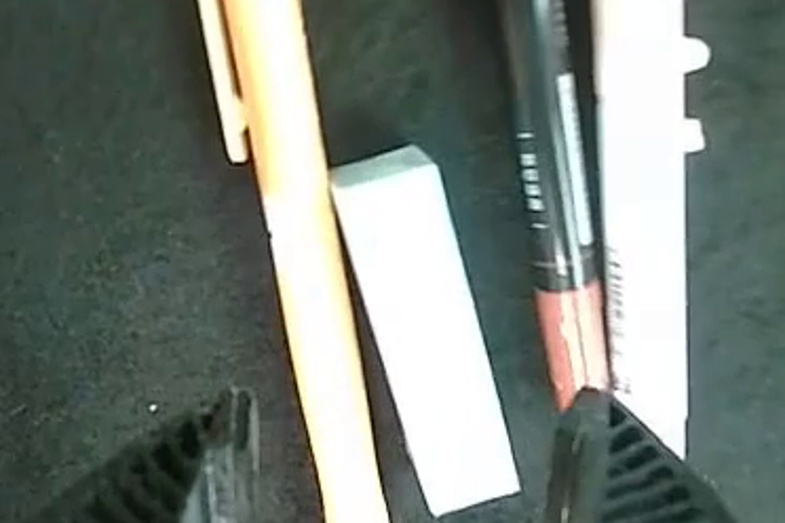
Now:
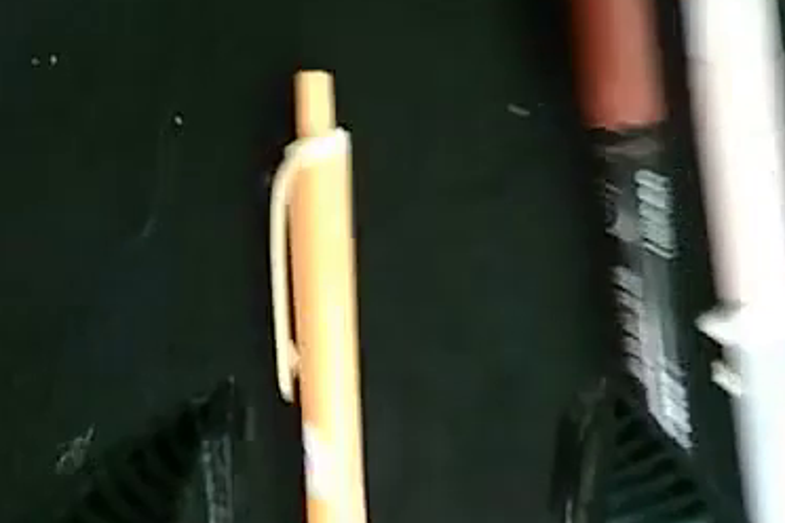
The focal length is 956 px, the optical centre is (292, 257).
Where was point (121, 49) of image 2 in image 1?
out of view
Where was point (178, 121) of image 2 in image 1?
out of view
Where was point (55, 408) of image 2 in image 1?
out of view
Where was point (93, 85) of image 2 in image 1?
out of view
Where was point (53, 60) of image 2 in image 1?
out of view
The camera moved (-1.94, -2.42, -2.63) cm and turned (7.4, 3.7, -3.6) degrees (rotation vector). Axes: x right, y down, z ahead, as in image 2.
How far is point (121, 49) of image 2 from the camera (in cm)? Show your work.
Same point in image 1: out of view, so can't triangulate
Depth by eye ≈ 15.7 cm
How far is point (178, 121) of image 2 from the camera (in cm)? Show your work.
Same point in image 1: out of view, so can't triangulate
Depth by eye ≈ 16.1 cm
